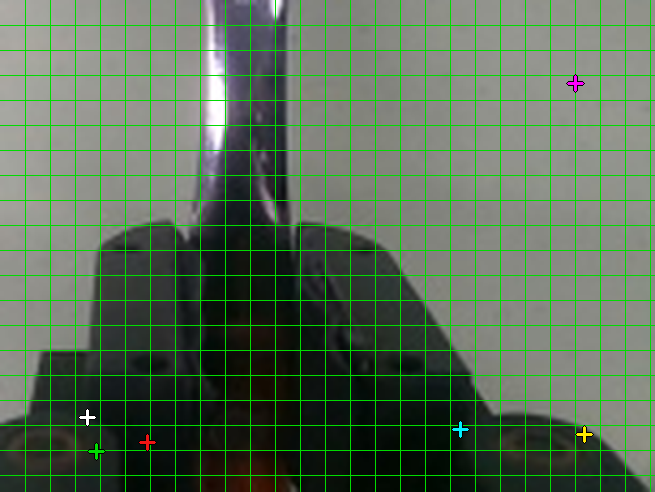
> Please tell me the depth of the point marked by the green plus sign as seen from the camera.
The point marked by the green plus sign sits about 6.8 cm away.
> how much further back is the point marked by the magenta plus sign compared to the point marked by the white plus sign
The gap is 6.2 cm.
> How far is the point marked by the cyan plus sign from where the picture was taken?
That's 7.7 cm.
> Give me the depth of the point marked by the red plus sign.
Approximately 7.3 cm.
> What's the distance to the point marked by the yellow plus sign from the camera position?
That's 7.7 cm.
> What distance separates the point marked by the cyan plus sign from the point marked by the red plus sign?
About 2.5 cm, straight-line.
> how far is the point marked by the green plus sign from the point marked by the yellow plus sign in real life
They're about 3.8 cm apart.
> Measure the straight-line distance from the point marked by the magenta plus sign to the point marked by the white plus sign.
It comes to 8.8 cm.
